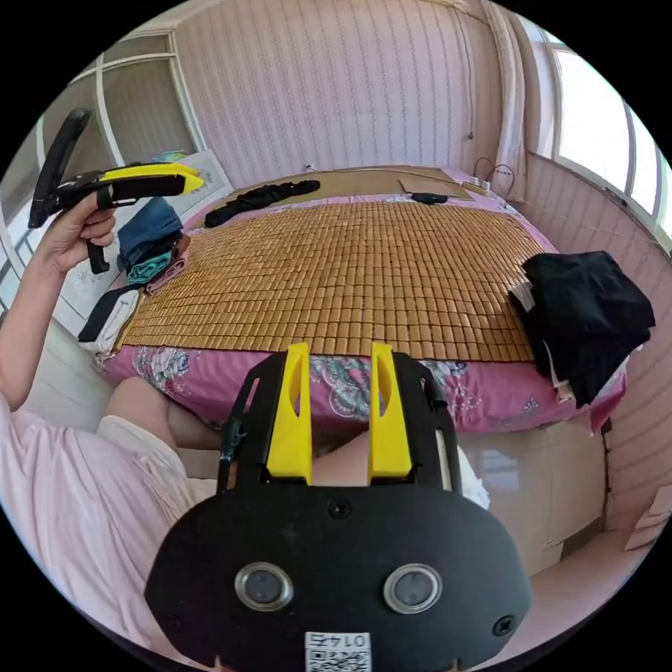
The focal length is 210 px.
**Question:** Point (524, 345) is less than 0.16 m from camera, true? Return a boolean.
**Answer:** false

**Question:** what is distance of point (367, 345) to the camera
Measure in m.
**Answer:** It's roughly 0.385 m from the lens.

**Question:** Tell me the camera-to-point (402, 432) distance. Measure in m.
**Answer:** 0.068 m.

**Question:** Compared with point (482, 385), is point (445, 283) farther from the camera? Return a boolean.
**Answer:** true

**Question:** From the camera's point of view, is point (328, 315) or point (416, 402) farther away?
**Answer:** That would be point (328, 315).

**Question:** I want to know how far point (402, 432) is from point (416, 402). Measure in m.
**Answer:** Estimated: 0.016 m.

